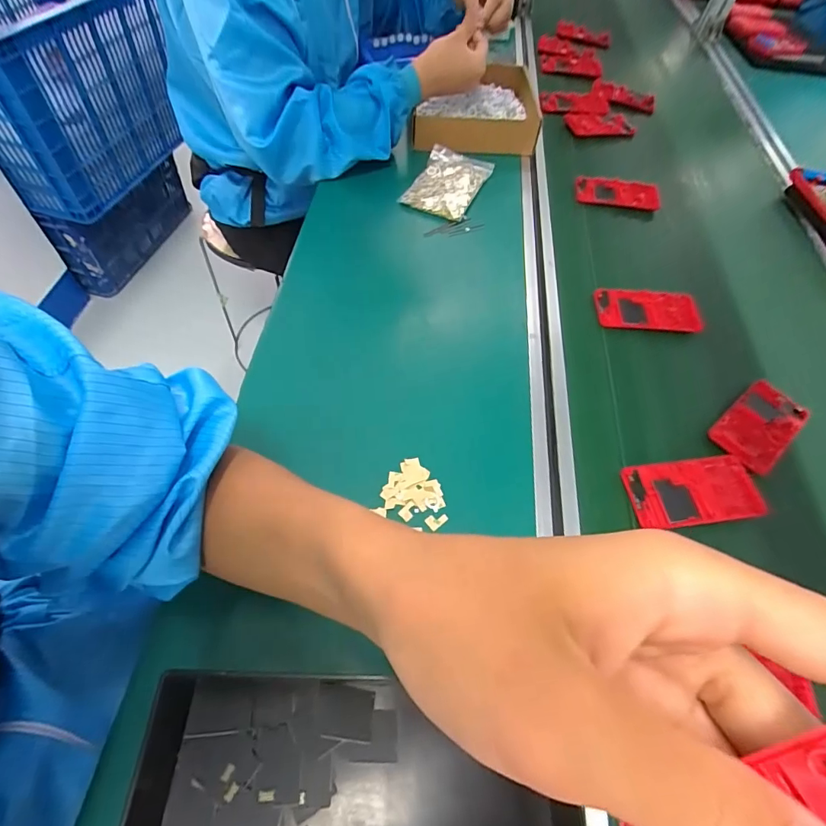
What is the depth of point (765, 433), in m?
0.462
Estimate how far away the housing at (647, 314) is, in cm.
55.0
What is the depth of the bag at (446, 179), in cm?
65.9
